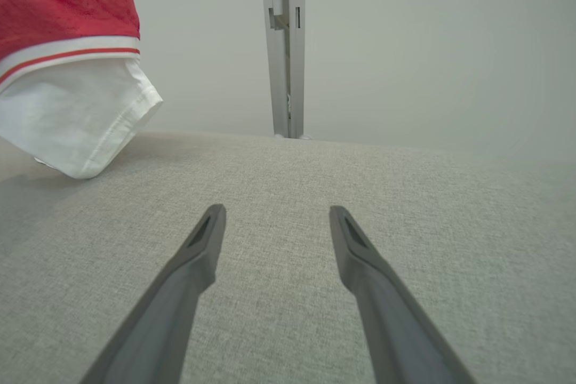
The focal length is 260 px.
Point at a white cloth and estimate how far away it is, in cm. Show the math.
Position in the image: (72, 110)
Edges: (26, 151), (137, 61)
Size in the image = √((137 − 26)² + (151 − 61)²) = 143 px
True size ≈ 13.1 cm
Depth = focal length × true size ÷ size in the image = 260 × 13.1 ÷ 143 = 23.8 cm
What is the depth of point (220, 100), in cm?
64.6
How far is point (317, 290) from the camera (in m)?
0.153
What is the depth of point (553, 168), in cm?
25.4
